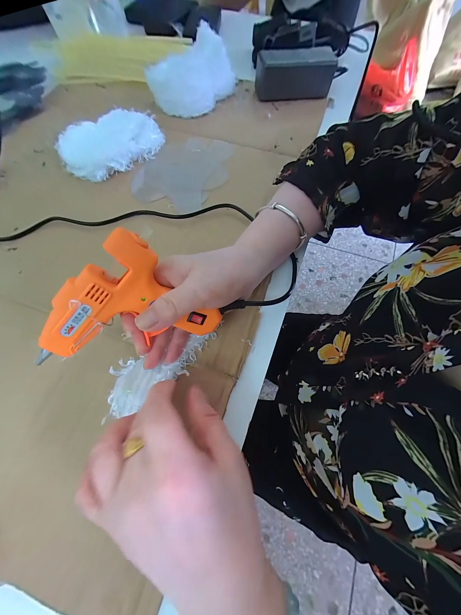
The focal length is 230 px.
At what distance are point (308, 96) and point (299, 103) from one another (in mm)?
25

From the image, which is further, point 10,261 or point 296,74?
point 296,74

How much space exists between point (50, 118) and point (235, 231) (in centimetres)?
42.6

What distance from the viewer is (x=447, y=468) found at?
0.129 m

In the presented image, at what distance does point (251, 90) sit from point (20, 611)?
714 mm

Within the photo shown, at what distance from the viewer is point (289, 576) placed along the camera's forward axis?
0.749 metres

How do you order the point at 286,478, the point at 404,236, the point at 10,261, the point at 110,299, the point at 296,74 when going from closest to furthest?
the point at 110,299 → the point at 404,236 → the point at 10,261 → the point at 286,478 → the point at 296,74

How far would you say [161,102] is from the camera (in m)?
0.403

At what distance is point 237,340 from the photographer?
9.37 inches

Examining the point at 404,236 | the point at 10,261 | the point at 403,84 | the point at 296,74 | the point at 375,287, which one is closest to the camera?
the point at 375,287

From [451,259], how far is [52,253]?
0.407 meters

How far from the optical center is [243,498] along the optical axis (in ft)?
0.459

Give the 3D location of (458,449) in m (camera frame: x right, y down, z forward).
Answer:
(0.133, 0.083, 0.132)

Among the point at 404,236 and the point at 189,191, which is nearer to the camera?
the point at 404,236

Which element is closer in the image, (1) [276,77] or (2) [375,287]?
(2) [375,287]

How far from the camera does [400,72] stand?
142.8 centimetres

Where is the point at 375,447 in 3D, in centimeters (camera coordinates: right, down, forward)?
(10.3, 10.0, 16.2)

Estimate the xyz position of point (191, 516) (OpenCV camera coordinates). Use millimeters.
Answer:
(-20, 108, 117)

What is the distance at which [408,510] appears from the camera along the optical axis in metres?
0.133

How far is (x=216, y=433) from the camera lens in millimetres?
158

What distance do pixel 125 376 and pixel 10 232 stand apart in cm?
27.3

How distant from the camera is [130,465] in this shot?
0.433 feet

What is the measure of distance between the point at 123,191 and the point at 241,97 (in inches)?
12.22
